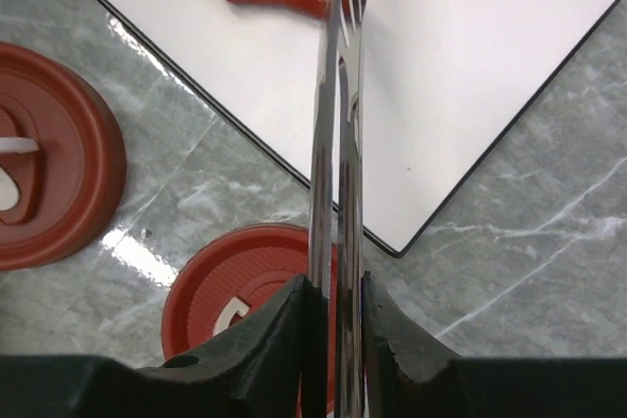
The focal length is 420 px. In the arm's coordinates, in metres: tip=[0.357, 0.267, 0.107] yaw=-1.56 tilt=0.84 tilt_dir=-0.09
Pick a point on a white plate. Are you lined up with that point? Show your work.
White plate: at (459, 52)
Where the gripper would land if lowered straight down: (323, 257)
Error right in the picture ≈ 0.076 m
Error up in the picture ≈ 0.116 m
Picture right, in the arm's axes = (cos(yaw), sin(yaw)) = (cos(-1.56), sin(-1.56)) = (0.011, -1.000)
Picture up, in the arm's axes = (-sin(yaw), cos(yaw)) = (1.000, 0.011)
Move = error right × picture right + error up × picture up = 0.076 × (0.011, -1.000) + 0.116 × (1.000, 0.011) = (0.117, -0.075) m
Target = tip + move = (0.357, 0.267) + (0.117, -0.075) = (0.474, 0.192) m
Length of the move = √(0.117² + (-0.075)²) = 0.139 m
Lined up (within 0.02 m)? 0.139 ≥ 0.02, so no
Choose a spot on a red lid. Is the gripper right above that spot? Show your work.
Red lid: at (69, 182)
Where the gripper would land if lowered straight down: (323, 257)
Error right in the picture ≈ -0.132 m
Error up in the picture ≈ 0.042 m
Picture right, in the arm's axes = (cos(yaw), sin(yaw)) = (cos(-1.56), sin(-1.56)) = (0.011, -1.000)
Picture up, in the arm's axes = (-sin(yaw), cos(yaw)) = (1.000, 0.011)
Move = error right × picture right + error up × picture up = -0.132 × (0.011, -1.000) + 0.042 × (1.000, 0.011) = (0.041, 0.132) m
Target = tip + move = (0.357, 0.267) + (0.041, 0.132) = (0.398, 0.399) m
Length of the move = √(0.041² + 0.132²) = 0.138 m
Lined up (within 0.02 m)? 0.138 ≥ 0.02, so no
